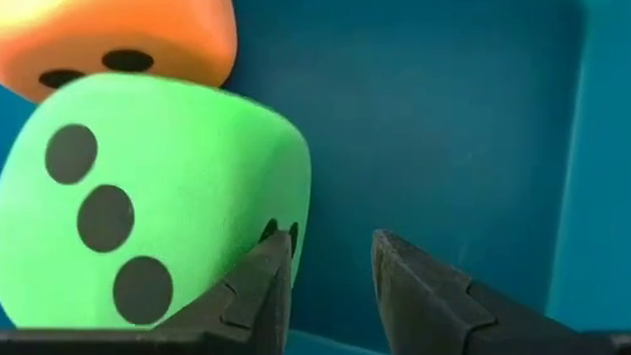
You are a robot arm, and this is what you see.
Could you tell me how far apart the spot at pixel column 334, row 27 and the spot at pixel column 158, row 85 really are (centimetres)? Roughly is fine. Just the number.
11

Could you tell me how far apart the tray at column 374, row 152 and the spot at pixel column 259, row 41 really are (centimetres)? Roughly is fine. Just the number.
8

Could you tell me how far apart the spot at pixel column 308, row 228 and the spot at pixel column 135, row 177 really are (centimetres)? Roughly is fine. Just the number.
9

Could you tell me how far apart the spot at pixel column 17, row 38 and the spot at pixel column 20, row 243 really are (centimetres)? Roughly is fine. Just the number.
6

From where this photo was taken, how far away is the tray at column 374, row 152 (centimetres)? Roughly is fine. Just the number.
18

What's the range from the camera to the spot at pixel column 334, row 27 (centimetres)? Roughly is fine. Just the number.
19

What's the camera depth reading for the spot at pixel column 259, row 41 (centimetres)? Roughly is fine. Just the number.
19

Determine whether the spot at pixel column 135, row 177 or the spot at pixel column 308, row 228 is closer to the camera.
spot at pixel column 135, row 177

